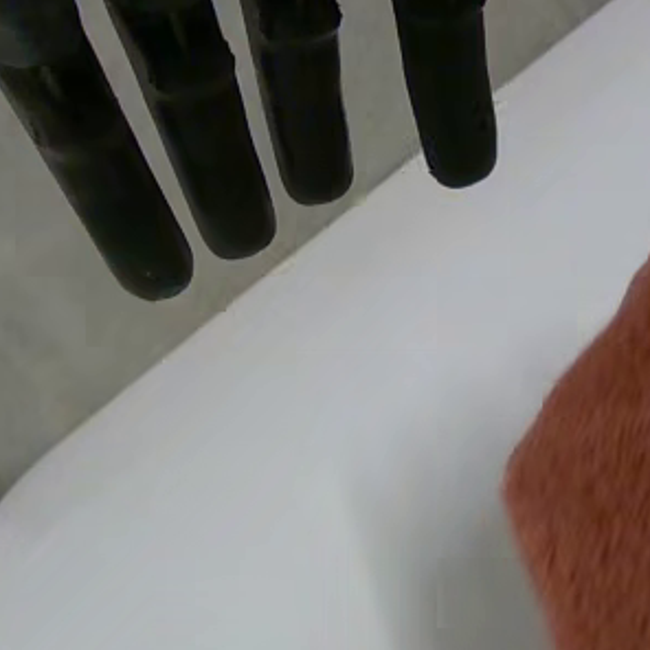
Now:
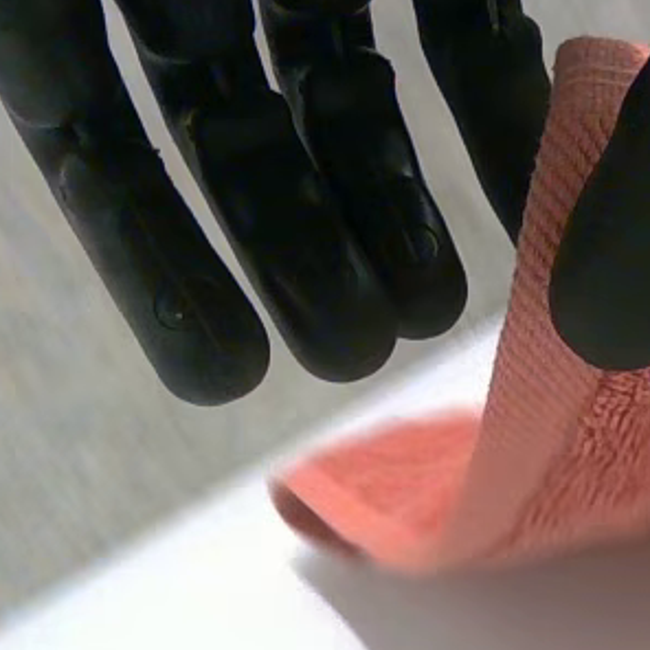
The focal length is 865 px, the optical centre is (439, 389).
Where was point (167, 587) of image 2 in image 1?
[295, 322]
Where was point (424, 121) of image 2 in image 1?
out of view
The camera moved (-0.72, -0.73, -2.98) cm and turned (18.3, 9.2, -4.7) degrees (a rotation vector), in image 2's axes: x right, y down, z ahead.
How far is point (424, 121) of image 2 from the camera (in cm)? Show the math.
Same point in image 1: out of view, so can't triangulate
Depth ≈ 66.8 cm
